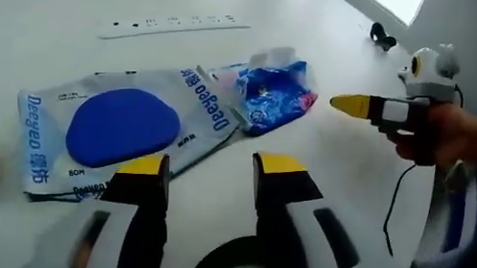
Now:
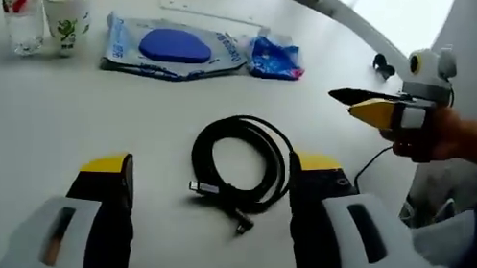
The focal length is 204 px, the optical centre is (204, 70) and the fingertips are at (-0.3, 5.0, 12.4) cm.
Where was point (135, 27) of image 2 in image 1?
[59, 103]
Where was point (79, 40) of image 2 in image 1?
out of view
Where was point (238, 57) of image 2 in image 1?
[224, 119]
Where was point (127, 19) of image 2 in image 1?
[44, 93]
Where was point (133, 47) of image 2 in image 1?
[61, 151]
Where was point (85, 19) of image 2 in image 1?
out of view
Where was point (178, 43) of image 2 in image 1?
[127, 120]
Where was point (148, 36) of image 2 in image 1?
[78, 120]
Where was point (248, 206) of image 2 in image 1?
out of view
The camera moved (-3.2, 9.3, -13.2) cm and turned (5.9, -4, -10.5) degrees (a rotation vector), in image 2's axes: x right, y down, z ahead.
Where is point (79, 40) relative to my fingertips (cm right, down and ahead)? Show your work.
In image 1: out of view, so can't triangulate
Depth by eye ≈ 22.0 cm
Right of the camera ≈ -15.9 cm
Down from the camera ≈ -3.7 cm
From the fingertips = (right, down, depth) − fingertips = (-15.9, -3.7, 22.0) − (-0.3, 5.0, 12.4) = (-15.6, -8.7, 9.6) cm
Is that point where the fingertips would close? no
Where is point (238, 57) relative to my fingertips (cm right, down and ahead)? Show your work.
In image 1: (224, 119)
Lens distortion: small
Without the rotation = (224, 119) rotated by (-5.9, 4, 10.5) degrees = (228, 147)
Disparity in y = 147 − 57 = 90 px
Pixels from centre = 147 − 70 = 77 px
Depth = (focal length × move down − pixels from centre × move ahead) ÷ disparity = (204 × 9.3 − 77 × (-13.2)) ÷ 90 = (1897.2 − (-1016.4)) ÷ 90 = 2913.6 ÷ 90 = 32.4 cm
Right of the camera = (x − centre x) × depth ÷ focal length = (238 − 204) × 32.4 ÷ 204 = 5.4 cm
Down from the camera = (y − centre y) × depth ÷ focal length = (57 − 70) × 32.4 ÷ 204 = -2.1 cm
From the fingertips = (right, down, depth) − fingertips = (5.4, -2.1, 32.4) − (-0.3, 5.0, 12.4) = (5.7, -7.1, 20.0) cm
Is that point where the fingertips would close? no
